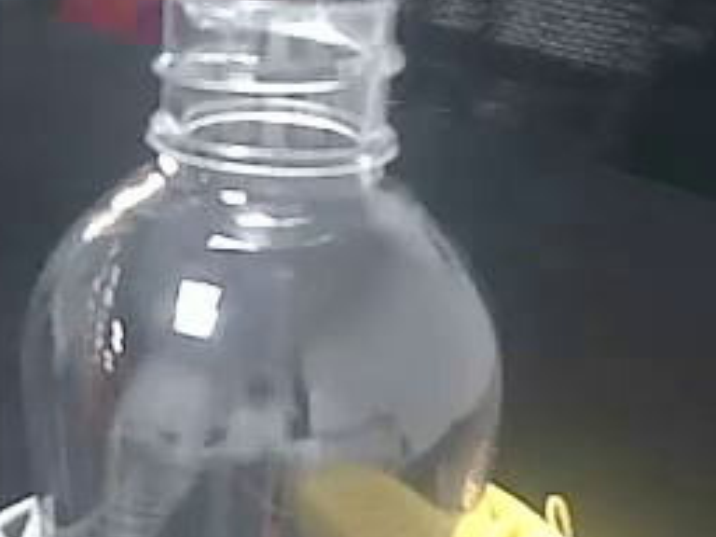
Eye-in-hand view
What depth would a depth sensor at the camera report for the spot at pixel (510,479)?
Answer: Maybe 32.0 centimeters.
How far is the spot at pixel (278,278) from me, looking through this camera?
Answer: The depth is 9.5 centimeters.
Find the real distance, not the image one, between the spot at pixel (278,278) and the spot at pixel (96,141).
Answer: roughly 34.6 centimeters
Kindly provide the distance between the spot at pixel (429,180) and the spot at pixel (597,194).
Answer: Straight line: 5.8 centimeters.
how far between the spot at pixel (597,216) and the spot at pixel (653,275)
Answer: I'd say 3.4 centimeters.
